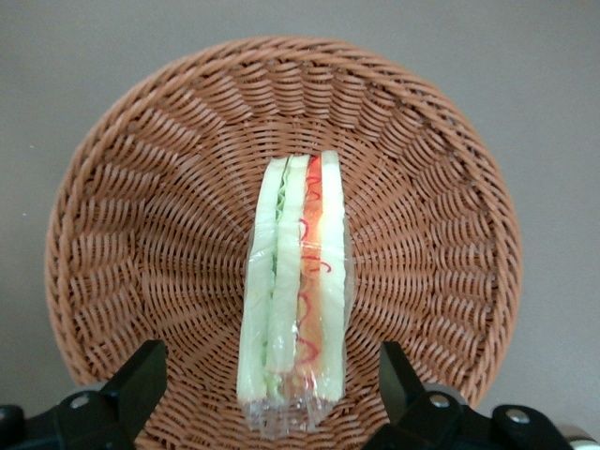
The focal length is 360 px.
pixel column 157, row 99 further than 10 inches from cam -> no
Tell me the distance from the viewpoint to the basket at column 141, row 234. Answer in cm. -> 26.3
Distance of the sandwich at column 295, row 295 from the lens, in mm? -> 163
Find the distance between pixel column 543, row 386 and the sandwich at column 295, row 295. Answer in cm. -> 26.0
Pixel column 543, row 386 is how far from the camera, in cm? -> 29.6
